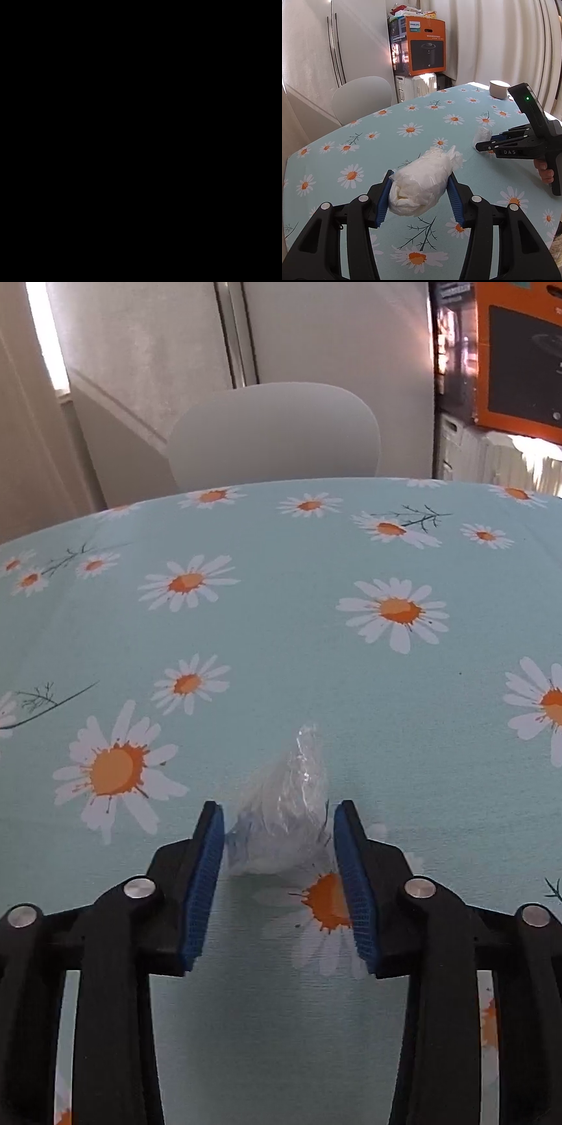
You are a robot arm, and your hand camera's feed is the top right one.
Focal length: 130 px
What's the camera depth reading for pixel column 313, row 156, in metres?
About 0.276 metres from the camera.
Of the two, the wad @ column 483, row 132 and the orange box @ column 426, row 46, which is closest to the camera?
The wad, I think.
The white chair @ column 361, row 94 vs the daisy tablecloth @ column 376, row 155: is the first one farther from the camera?
yes
If you stretched a string from the orange box @ column 426, row 46 straight to the daisy tablecloth @ column 376, row 155, how long would it be, in metres?
It's about 1.037 metres.
Which lies at a shorter distance from the camera: the white cup @ column 498, row 89 or pixel column 443, row 49?
The white cup @ column 498, row 89 is closer.
Next: depth of pixel column 436, row 35 minus depth of pixel column 513, row 44. Answer in metres.
Depth difference is 0.314 metres.
